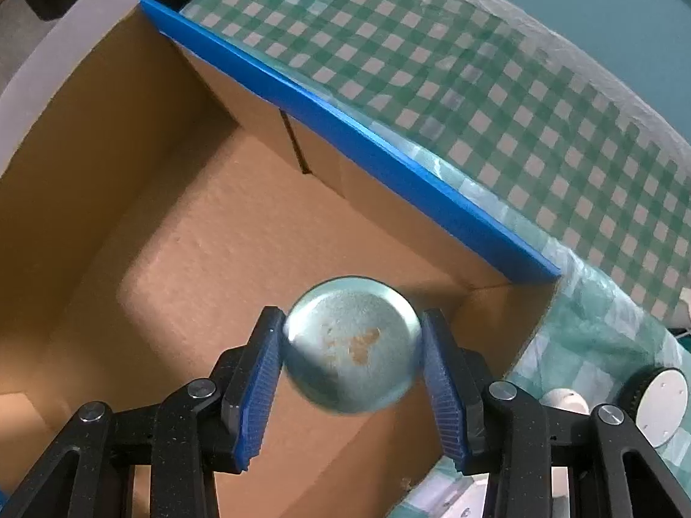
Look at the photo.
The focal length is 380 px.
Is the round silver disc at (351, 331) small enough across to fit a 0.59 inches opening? No.
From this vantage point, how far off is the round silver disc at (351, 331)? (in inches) From where the picture was taken, the round silver disc at (351, 331) is about 3.9 inches away.
